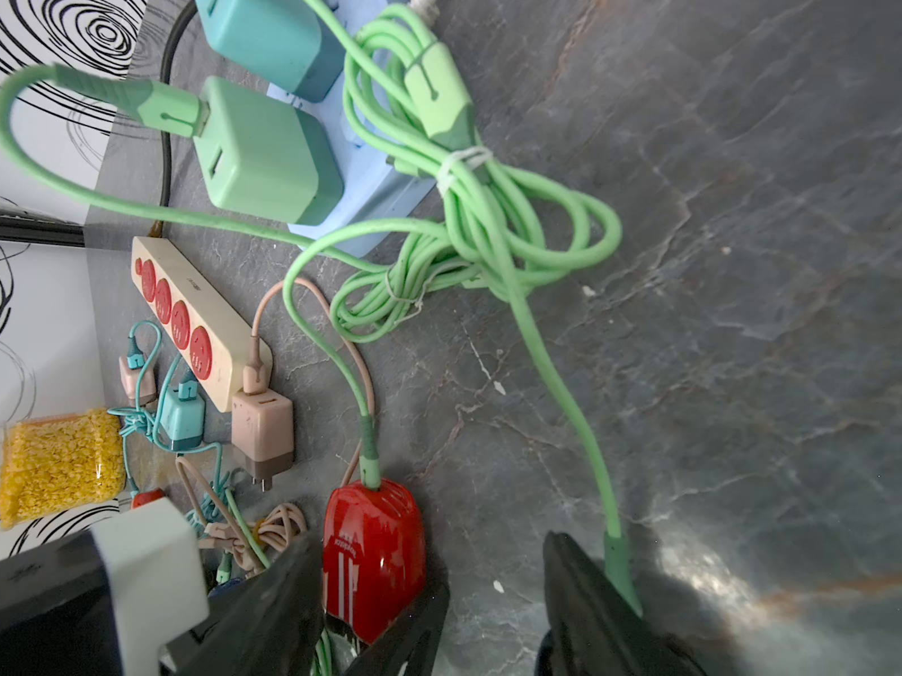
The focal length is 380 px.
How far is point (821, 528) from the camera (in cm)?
9.5
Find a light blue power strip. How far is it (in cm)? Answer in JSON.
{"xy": [384, 193], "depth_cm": 15.6}
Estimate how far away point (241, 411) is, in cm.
24.4
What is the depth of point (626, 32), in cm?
11.7
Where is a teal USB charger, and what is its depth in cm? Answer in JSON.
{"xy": [272, 36], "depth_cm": 13.6}
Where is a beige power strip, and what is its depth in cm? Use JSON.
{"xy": [208, 332], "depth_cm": 27.1}
